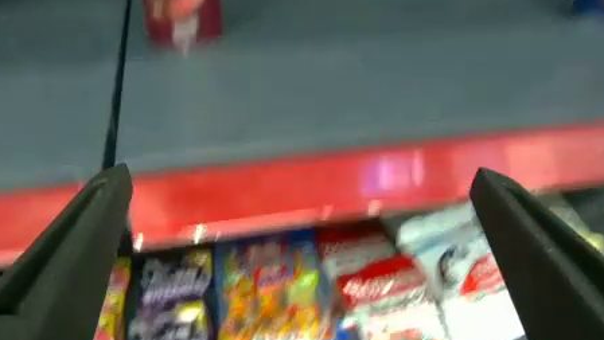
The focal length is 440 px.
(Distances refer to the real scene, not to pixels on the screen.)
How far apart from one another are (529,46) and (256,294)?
0.435m

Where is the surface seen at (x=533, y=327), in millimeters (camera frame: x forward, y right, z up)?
(99, 51, -35)

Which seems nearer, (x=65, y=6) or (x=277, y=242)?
(x=65, y=6)

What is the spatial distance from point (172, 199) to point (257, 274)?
0.407m

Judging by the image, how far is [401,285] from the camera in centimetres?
62.3

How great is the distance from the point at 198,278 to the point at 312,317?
178 mm

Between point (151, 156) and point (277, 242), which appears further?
point (277, 242)

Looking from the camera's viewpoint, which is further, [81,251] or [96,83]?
[96,83]

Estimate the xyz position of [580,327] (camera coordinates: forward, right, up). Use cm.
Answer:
(8.3, 5.1, -2.9)

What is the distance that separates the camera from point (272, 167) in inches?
10.06

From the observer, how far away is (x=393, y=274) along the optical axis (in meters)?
0.637

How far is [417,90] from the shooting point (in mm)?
318

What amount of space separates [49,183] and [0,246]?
0.047 metres

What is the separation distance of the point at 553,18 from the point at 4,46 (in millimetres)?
478

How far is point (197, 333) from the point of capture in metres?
0.574

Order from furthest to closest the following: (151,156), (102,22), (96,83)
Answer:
(102,22)
(96,83)
(151,156)

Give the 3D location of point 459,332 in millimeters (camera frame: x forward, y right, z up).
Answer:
(609, 216, -225)

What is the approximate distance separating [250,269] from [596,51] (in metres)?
0.469

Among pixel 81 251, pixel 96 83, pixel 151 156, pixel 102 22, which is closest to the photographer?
pixel 81 251

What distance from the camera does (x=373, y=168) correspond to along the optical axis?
26.9 cm

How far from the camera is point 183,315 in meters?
0.592

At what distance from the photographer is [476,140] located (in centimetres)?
28.2

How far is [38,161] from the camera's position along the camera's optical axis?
9.49 inches
